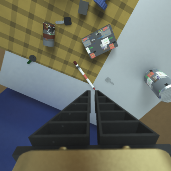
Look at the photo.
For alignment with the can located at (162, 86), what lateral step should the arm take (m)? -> Approximately 0.207 meters right.
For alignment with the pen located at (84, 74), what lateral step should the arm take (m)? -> Approximately 0.027 meters left.
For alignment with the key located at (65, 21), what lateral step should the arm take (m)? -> Approximately 0.075 meters left.
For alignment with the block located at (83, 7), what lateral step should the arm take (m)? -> Approximately 0.020 meters left.
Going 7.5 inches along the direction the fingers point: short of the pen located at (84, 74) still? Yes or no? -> yes
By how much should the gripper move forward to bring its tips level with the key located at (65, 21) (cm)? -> 28.9 centimeters in the pointing direction.
